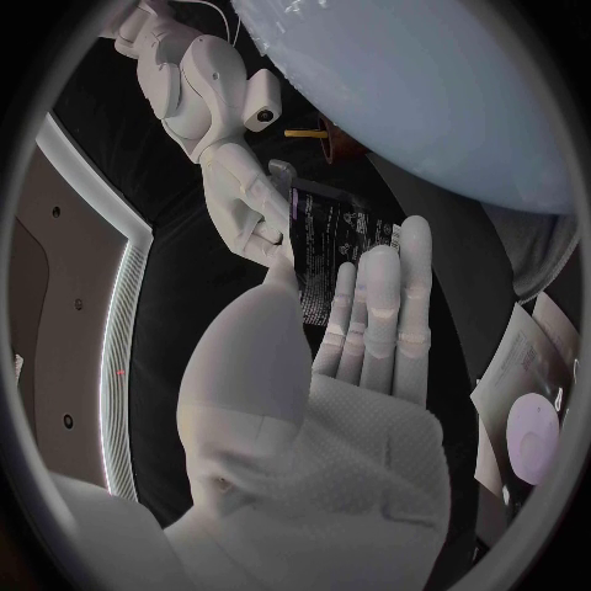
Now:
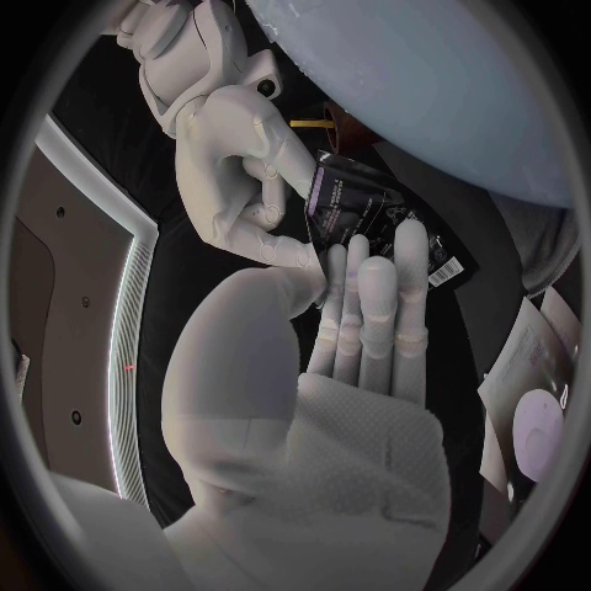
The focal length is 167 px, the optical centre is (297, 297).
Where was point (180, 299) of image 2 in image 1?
[173, 306]
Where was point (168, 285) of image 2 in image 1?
[161, 290]
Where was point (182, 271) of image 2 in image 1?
[176, 277]
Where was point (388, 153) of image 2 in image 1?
[381, 163]
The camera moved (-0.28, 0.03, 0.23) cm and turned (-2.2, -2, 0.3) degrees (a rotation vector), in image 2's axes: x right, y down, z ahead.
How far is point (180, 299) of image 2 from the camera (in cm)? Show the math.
Match in image 1: (173, 306)
Lens distortion: too large to triangulate
Depth by eye ≈ 79.6 cm
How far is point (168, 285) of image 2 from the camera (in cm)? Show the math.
Match in image 1: (161, 290)
Lens distortion: too large to triangulate
Depth by eye ≈ 88.5 cm
